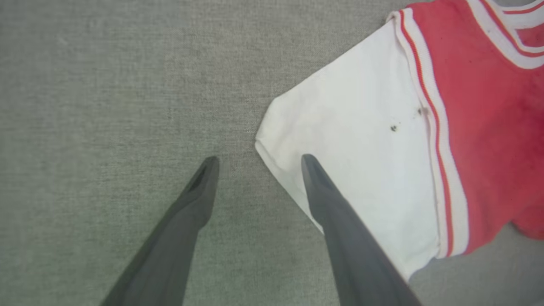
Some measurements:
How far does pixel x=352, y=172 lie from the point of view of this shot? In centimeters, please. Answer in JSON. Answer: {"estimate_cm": 12.9}
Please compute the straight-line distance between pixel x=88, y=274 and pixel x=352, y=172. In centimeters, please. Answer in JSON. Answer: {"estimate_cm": 15.6}
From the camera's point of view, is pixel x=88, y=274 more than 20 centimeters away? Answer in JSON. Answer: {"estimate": false}
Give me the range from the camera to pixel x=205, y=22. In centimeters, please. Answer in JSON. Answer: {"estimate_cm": 12.0}
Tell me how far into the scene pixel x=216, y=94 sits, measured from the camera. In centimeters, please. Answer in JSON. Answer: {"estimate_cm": 11.8}
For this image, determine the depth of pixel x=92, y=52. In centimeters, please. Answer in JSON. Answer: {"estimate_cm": 10.9}
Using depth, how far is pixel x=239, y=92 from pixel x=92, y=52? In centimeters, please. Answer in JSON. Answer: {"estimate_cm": 8.1}
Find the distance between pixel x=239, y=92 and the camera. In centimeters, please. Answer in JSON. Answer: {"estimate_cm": 12.0}
